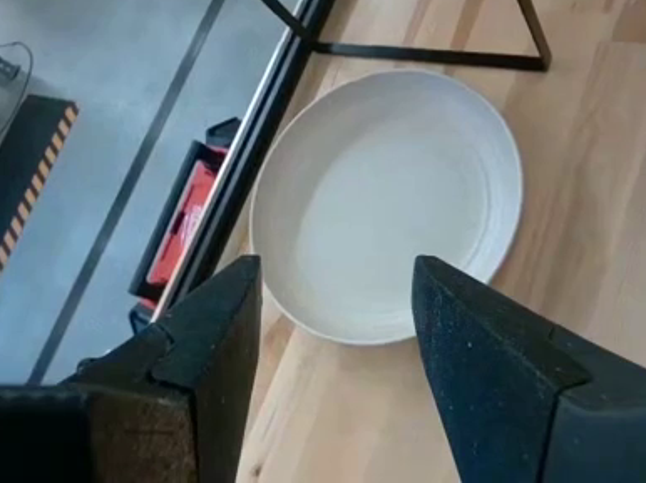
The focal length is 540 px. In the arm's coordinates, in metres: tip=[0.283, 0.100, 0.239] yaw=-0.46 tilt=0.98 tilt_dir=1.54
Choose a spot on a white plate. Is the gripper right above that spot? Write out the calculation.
White plate: at (389, 181)
Where the gripper would land: (557, 408)
Offset right in the picture ~ -0.080 m
Offset up in the picture ~ 0.162 m
Picture right, in the arm's axes = (cos(yaw), sin(yaw)) = (cos(-0.46), sin(-0.46)) = (0.896, -0.444)
Picture up, in the arm's axes = (-sin(yaw), cos(yaw)) = (0.444, 0.896)
Move = offset right * picture right + offset up * picture up = -0.080 * (0.896, -0.444) + 0.162 * (0.444, 0.896) = (0.000, 0.181) m
Target = tip + move = (0.283, 0.100) + (0.000, 0.181) = (0.283, 0.281) m
Distance to move = sqrt(0.000**2 + 0.181**2) = 0.181 m
Lined up (within 0.02 m)? 0.181 >= 0.02, so no
